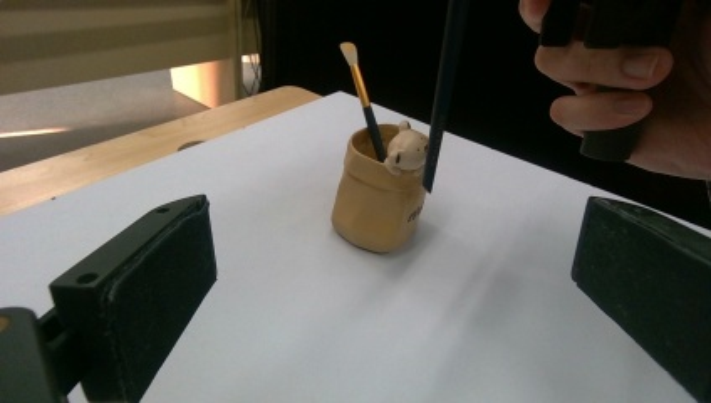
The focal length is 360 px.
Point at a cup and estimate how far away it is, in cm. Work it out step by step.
Position in the image: (378, 204)
Edge pixels: (340, 184), (423, 203)
Apparent size = sqrt((423 - 340)^2 + (203 - 184)^2) = 85 px
Real size: about 6.7 cm
Depth = focal length * real size / apparent size = 360 * 6.7 / 85 = 28.4 cm
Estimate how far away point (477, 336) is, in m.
0.238
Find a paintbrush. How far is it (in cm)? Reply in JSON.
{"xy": [349, 49], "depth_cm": 29.1}
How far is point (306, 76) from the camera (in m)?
1.364
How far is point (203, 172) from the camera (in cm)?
34.9
